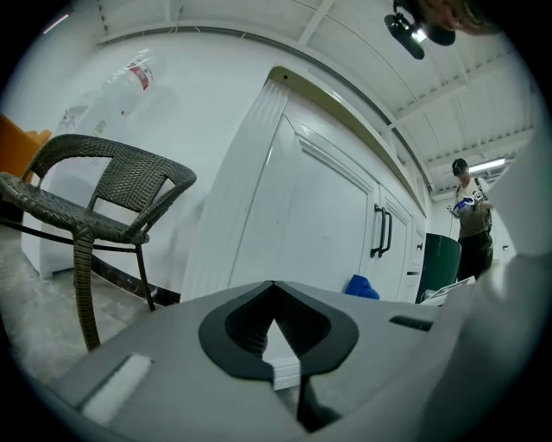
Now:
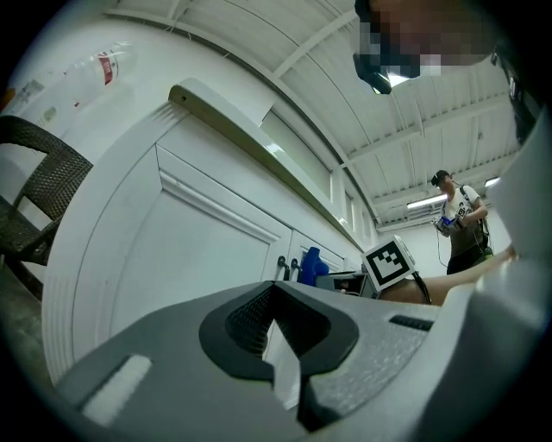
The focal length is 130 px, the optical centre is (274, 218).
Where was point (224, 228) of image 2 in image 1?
[342, 178]
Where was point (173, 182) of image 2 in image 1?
[309, 144]
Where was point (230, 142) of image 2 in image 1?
[326, 112]
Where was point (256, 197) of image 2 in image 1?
[354, 155]
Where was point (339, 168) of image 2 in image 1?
[388, 130]
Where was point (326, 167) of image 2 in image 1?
[376, 129]
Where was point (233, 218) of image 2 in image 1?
[346, 171]
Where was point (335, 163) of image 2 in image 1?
[382, 124]
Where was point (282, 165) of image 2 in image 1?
[367, 129]
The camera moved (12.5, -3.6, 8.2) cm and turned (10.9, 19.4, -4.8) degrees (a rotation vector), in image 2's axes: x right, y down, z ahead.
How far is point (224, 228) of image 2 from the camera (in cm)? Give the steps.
In image 1: (342, 178)
Lens distortion: too large to triangulate
Depth ≈ 19.0 cm
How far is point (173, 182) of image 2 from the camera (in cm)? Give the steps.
In image 1: (309, 144)
Lens distortion: too large to triangulate
Depth ≈ 14.5 cm
